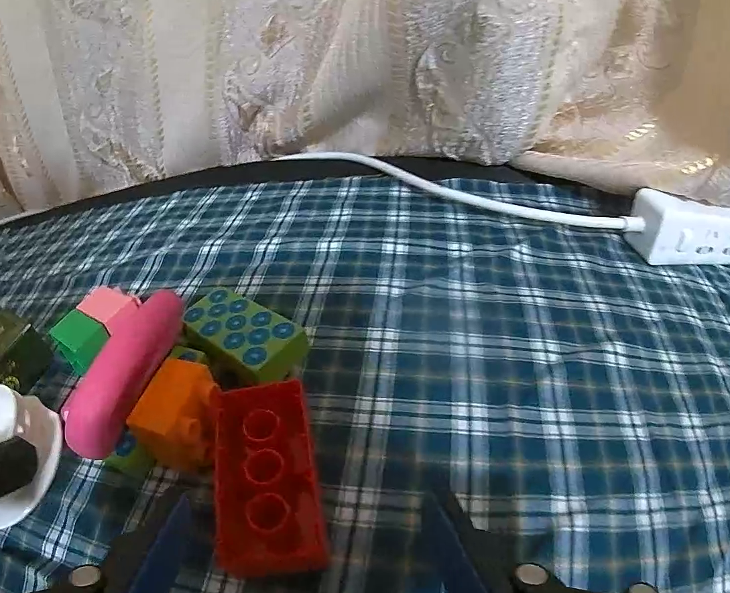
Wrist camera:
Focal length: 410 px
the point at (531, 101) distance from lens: 9.6 in
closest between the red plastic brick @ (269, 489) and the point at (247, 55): The red plastic brick @ (269, 489)
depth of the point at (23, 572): 3.7 in
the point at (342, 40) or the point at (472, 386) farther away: The point at (342, 40)
